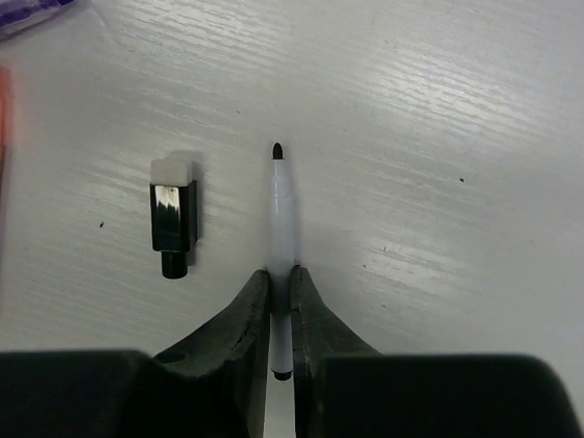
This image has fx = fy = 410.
> Camera distance of the spot at pixel (236, 266), in mm?
150
> Along the viewing direction, how far away is the spot at pixel (537, 272), in mm?
147
> How far is the spot at pixel (537, 272) away from the spot at pixel (236, 266), in mm?
109
